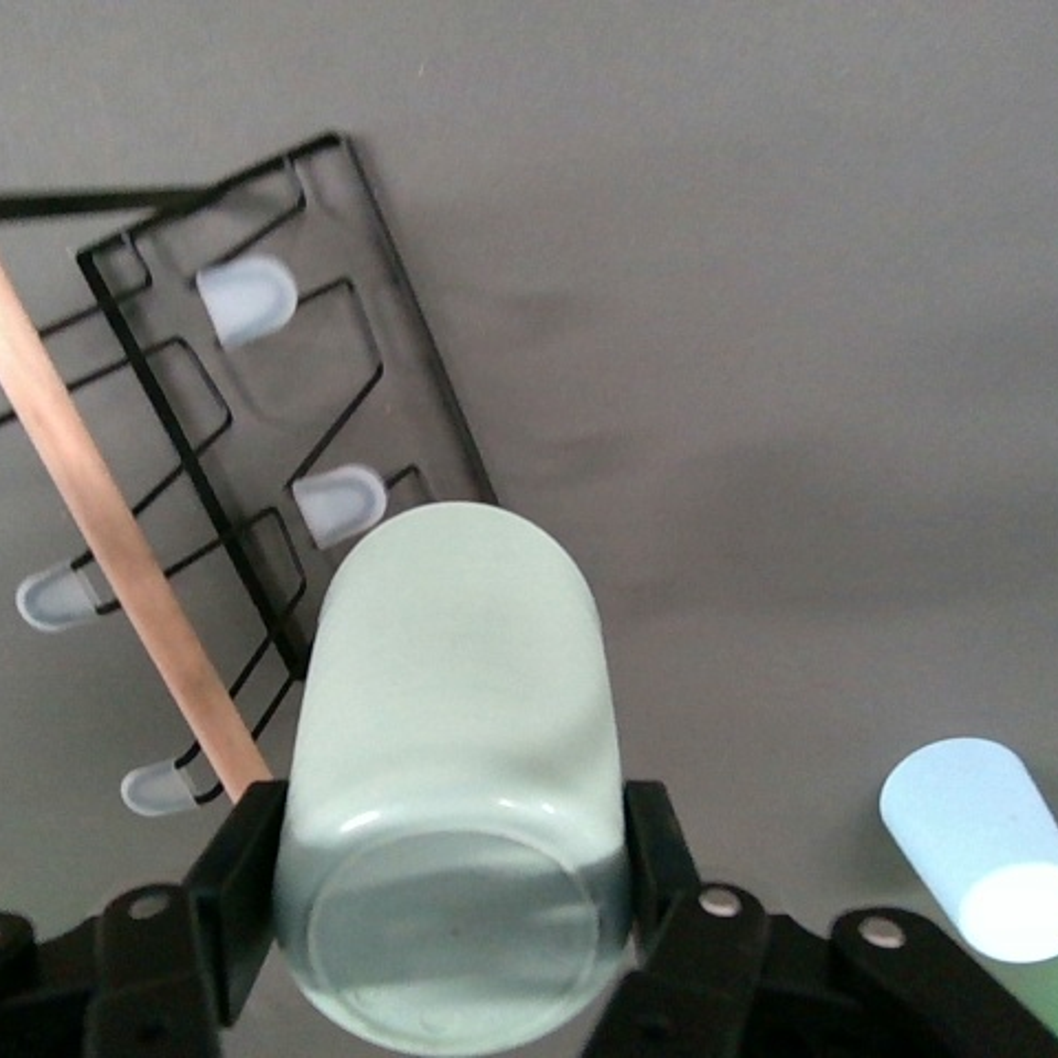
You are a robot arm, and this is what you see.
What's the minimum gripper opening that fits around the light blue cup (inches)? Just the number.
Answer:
2.5
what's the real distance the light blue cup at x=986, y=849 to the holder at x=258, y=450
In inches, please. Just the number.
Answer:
14.8
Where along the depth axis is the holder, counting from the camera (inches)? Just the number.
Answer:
15.8
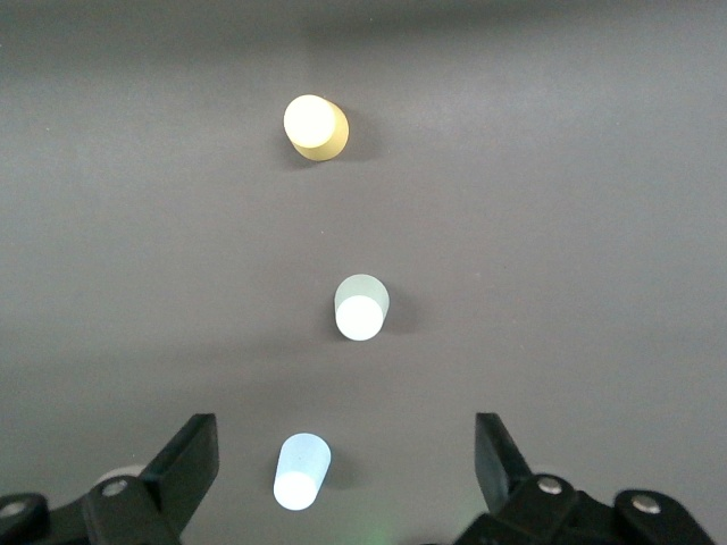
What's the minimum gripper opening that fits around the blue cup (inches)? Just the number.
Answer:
2.6
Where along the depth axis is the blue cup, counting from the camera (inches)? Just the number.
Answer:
22.7
